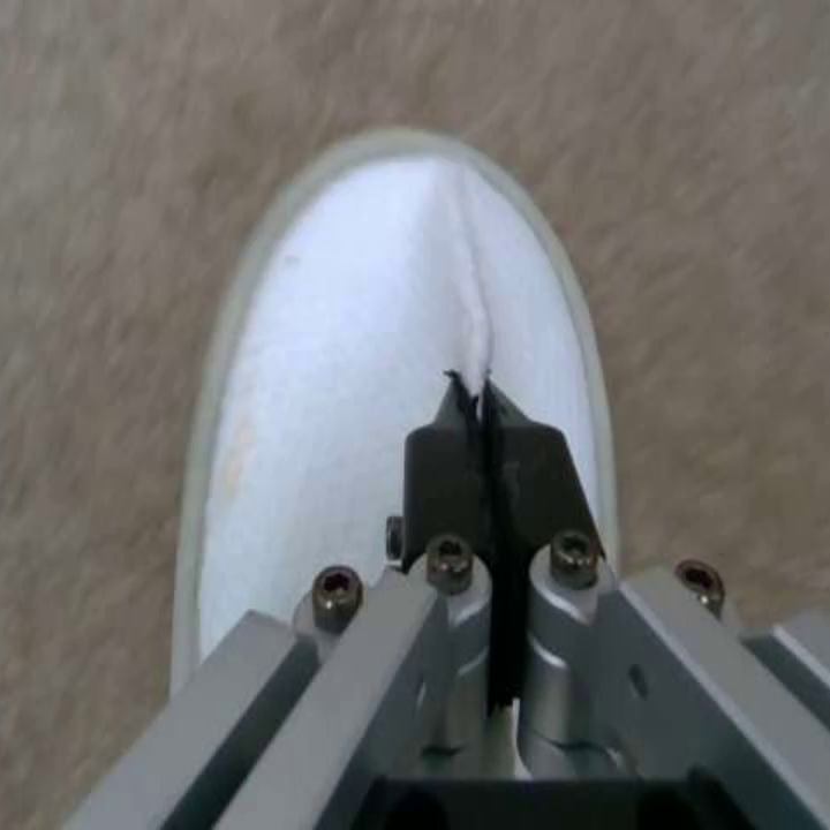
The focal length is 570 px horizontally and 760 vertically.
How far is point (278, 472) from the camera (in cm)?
15.1
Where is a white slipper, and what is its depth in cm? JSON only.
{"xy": [366, 345], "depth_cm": 15.7}
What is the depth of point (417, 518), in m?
0.101
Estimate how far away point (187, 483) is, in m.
0.152
